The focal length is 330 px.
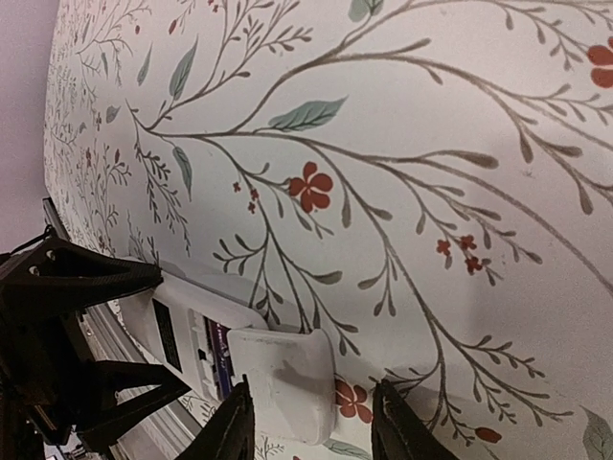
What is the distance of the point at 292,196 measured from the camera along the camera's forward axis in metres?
0.10

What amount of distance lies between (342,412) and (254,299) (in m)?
0.06

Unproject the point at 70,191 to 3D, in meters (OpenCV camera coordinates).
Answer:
(-0.275, -0.042, 0.308)

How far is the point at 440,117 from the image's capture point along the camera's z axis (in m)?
0.07

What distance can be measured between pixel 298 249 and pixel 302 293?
1.5 cm

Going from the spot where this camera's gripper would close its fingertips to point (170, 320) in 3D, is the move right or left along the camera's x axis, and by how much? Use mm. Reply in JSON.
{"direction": "left", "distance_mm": 64}

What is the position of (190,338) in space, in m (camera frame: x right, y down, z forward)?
(-0.051, 0.048, 0.129)

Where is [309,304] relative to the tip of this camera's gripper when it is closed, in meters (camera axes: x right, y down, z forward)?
(-0.001, -0.027, 0.012)

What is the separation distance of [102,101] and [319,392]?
24.6cm

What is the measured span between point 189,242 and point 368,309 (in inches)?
3.64

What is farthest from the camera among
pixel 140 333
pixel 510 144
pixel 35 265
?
pixel 140 333

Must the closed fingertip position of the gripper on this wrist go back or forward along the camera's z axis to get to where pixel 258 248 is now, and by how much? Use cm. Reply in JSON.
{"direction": "forward", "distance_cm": 2.3}

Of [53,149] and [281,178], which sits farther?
[53,149]

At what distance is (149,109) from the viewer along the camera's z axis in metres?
0.15

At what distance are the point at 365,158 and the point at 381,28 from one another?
0.04 m

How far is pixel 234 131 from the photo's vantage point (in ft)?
0.37

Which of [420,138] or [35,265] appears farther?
[35,265]

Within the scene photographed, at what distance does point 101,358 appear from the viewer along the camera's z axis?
14.24 inches

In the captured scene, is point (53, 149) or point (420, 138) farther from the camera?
point (53, 149)

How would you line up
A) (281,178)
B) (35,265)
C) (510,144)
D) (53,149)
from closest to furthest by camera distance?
(510,144)
(281,178)
(35,265)
(53,149)

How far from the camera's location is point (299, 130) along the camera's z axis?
96mm

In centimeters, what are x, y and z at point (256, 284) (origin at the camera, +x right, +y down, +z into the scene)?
(-1.9, 2.1, 12.1)

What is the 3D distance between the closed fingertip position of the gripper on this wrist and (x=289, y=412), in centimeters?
2.0

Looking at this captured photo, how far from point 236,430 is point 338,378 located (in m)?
0.04

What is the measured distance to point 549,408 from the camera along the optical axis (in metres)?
0.06

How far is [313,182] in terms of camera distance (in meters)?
0.10

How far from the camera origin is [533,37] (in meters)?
0.05
